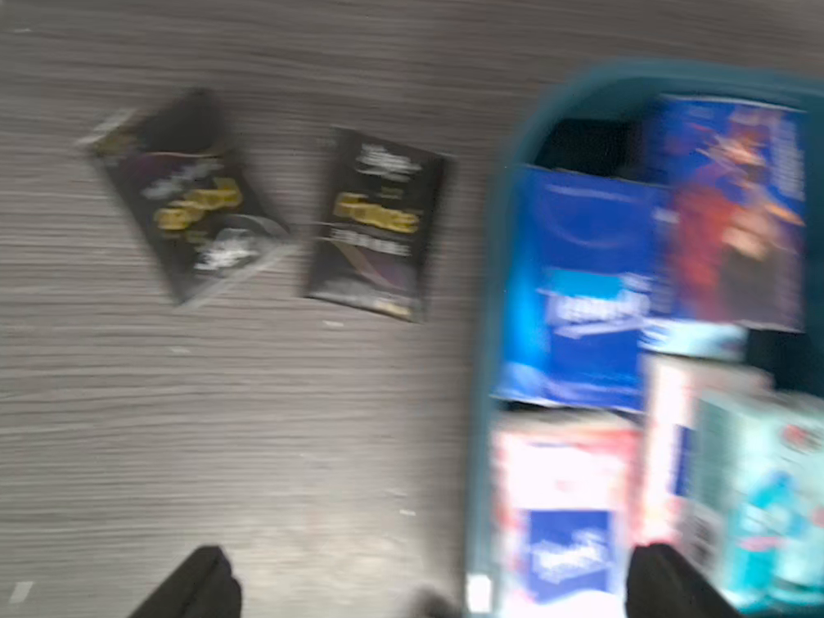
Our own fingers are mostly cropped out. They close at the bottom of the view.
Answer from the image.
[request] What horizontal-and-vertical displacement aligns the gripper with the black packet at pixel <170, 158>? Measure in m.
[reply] Approximately 0.089 metres to the left and 0.033 metres up.
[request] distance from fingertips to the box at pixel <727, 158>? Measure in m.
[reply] Roughly 0.164 metres.
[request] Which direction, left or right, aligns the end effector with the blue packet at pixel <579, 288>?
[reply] Right for the blue packet at pixel <579, 288>.
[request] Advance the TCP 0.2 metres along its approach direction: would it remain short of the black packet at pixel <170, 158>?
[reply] No.
